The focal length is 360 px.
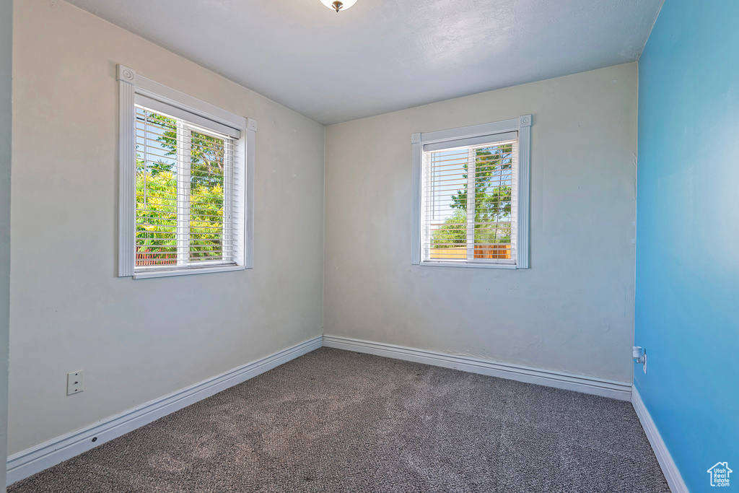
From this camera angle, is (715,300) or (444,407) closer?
(715,300)

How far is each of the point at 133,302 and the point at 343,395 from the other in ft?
5.08

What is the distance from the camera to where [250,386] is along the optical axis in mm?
2879

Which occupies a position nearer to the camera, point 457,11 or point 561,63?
point 457,11

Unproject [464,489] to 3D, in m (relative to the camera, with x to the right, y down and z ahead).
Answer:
(0.44, 1.12, 1.68)

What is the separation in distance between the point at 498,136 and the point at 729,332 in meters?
2.26

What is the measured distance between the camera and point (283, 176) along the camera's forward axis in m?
3.40

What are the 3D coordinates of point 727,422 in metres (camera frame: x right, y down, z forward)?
(1.16, 0.57, 1.17)

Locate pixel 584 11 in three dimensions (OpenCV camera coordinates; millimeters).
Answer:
(1210, -1322, 2047)

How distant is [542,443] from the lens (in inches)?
81.4

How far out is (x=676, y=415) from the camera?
1.66 meters

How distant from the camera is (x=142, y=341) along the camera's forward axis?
228cm

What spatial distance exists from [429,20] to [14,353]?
279 centimetres

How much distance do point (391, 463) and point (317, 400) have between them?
2.91 ft

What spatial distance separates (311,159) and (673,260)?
306 cm

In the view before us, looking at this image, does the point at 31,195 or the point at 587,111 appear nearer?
the point at 31,195

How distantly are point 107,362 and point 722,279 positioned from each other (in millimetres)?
2926

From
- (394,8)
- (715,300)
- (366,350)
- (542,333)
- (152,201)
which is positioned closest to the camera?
(715,300)

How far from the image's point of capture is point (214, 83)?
275 centimetres

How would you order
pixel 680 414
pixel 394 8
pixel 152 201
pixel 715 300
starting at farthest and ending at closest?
pixel 152 201
pixel 394 8
pixel 680 414
pixel 715 300

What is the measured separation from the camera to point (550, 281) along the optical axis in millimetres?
2893

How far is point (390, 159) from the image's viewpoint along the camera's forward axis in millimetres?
3592

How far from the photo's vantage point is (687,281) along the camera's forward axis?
5.09ft
